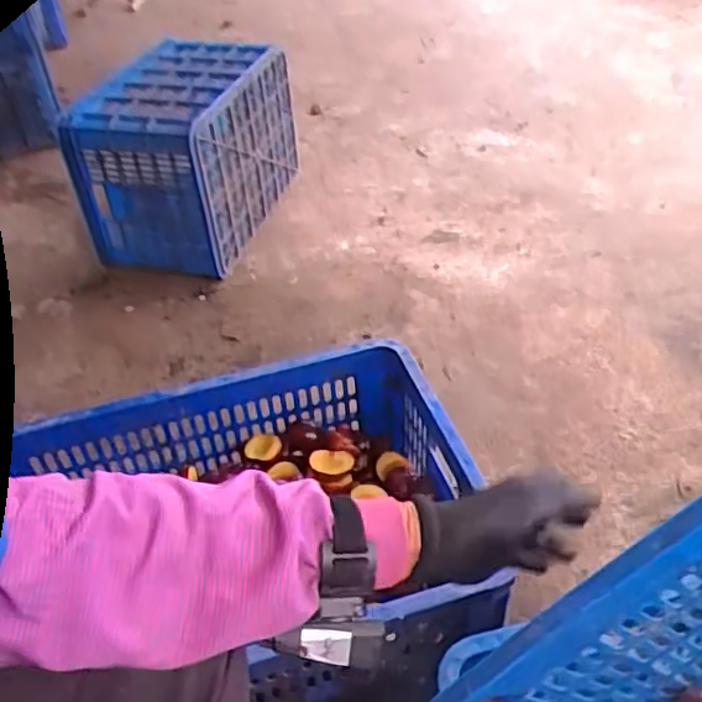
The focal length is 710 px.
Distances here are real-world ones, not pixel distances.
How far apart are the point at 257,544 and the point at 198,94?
55.30 inches

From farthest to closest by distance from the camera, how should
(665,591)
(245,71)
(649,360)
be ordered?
(245,71) → (649,360) → (665,591)

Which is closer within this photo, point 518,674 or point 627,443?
point 518,674

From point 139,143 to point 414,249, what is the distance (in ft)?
2.058

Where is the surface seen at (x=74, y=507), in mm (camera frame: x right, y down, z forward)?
(-135, 77, 350)

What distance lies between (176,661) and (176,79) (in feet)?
4.944

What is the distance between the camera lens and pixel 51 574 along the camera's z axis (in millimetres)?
325

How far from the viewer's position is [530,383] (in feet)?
4.270

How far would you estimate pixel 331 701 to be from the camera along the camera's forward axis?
70.4 centimetres

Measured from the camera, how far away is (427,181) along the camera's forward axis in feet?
6.215

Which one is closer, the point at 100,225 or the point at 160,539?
the point at 160,539

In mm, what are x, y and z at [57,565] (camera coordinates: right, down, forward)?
(-135, 99, 329)

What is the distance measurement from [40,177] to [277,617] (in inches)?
76.13

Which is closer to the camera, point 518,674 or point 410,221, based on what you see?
point 518,674

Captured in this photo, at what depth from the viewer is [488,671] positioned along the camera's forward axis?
1.539ft

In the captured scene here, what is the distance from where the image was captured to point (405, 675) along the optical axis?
0.711 metres

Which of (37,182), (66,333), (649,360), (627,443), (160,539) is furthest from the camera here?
(37,182)

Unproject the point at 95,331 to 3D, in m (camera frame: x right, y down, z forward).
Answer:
(-0.525, -0.039, 1.469)

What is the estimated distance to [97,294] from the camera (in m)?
1.559

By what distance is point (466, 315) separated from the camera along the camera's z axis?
144.2cm

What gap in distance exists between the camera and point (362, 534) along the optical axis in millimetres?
444

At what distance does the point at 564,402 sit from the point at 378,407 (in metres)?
0.475

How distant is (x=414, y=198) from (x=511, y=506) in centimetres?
139.5
